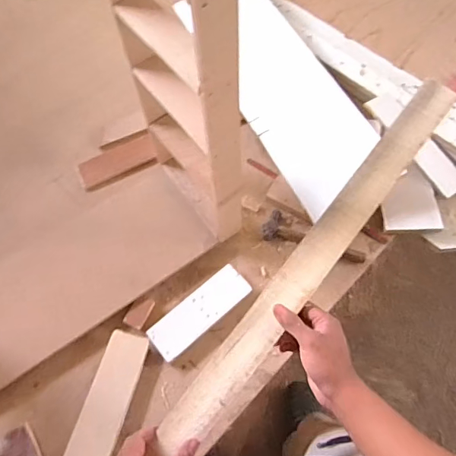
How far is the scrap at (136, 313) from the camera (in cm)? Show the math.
Endpoints: (150, 298), (133, 329)
True size ≈ 6.1 cm
Apparent size = √((150 - 133)² + (329 - 298)²) = 35 px
Focal length ≈ 440 px
Depth = focal length × true size / apparent size = 440 × 6.1 / 35 = 76.7 cm
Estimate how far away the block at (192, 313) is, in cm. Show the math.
Endpoints: (156, 350), (243, 277)
True size ≈ 19.3 cm
Apparent size = √((243 - 156)² + (350 - 277)²) = 114 px
Depth = focal length × true size / apparent size = 440 × 19.3 / 114 = 74.5 cm
